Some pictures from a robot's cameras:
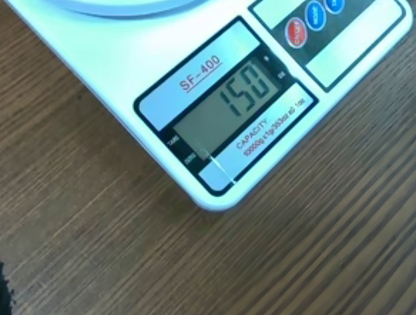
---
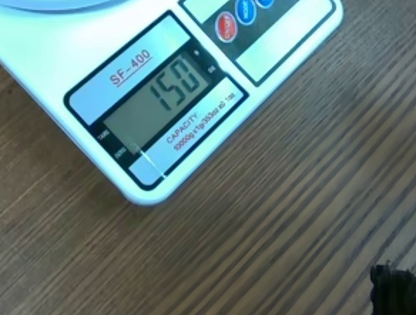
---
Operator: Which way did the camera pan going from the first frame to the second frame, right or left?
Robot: right
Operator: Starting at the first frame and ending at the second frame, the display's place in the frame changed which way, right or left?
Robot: left
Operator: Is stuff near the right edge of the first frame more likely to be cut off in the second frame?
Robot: no
